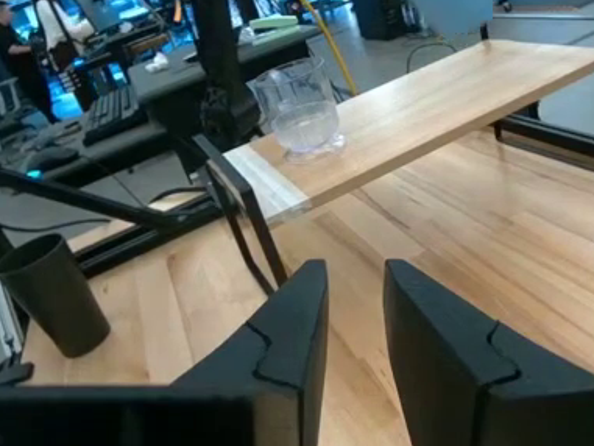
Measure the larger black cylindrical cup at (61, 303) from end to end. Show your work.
Physical size: about 14.3 cm
Endpoints: (22, 245), (91, 349)
Size in the image = sqrt((91 - 22)^2 + (349 - 245)^2) = 125 px
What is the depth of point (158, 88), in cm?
107.2
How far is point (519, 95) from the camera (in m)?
0.487
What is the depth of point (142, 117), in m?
1.156
